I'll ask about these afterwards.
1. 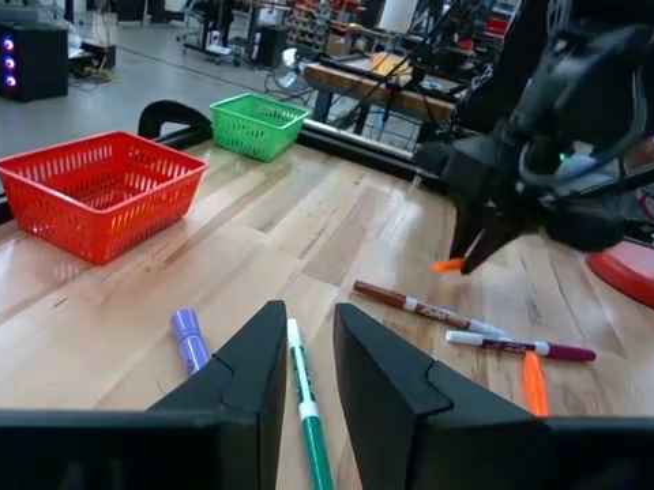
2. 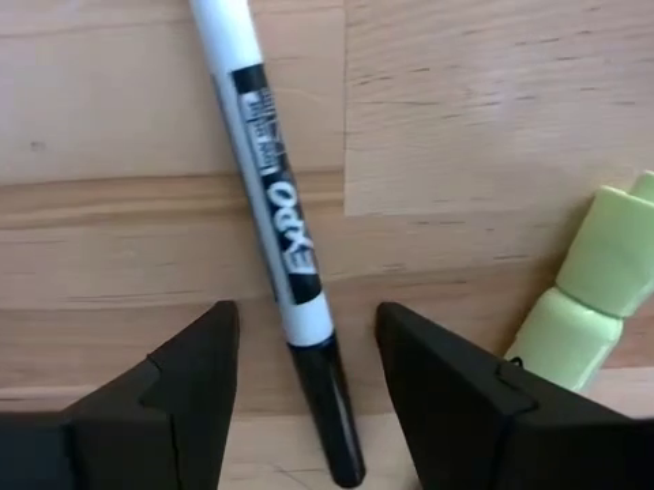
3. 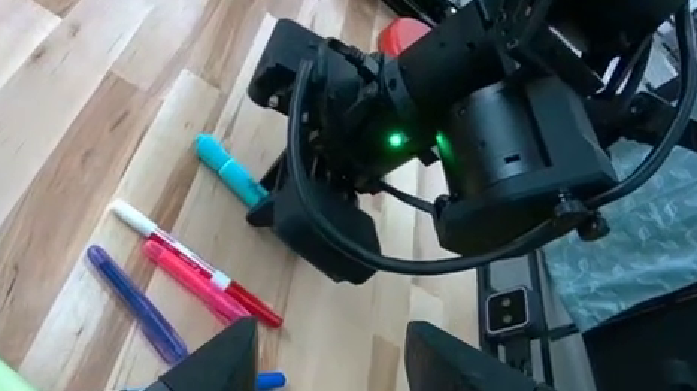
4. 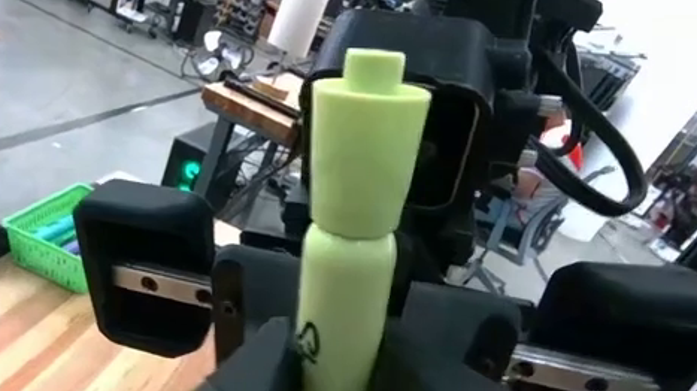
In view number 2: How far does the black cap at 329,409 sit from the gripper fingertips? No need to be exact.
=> 0.02 meters
